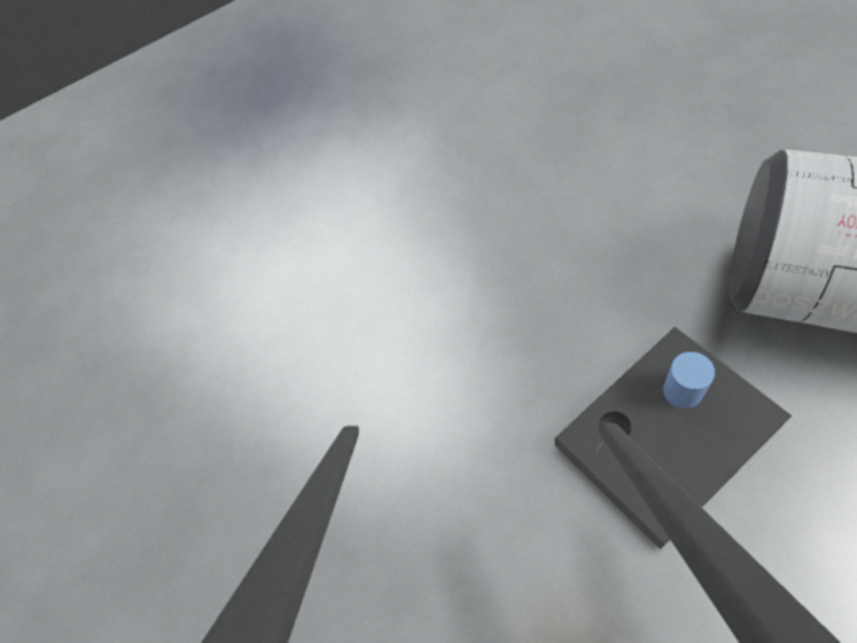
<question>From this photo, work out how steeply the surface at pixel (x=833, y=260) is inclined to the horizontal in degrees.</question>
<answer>47 degrees</answer>
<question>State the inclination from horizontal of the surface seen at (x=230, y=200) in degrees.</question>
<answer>0 degrees</answer>
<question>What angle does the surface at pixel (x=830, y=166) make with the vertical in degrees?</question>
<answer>72 degrees</answer>
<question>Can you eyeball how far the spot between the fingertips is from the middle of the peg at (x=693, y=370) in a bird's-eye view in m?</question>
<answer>0.084 meters</answer>
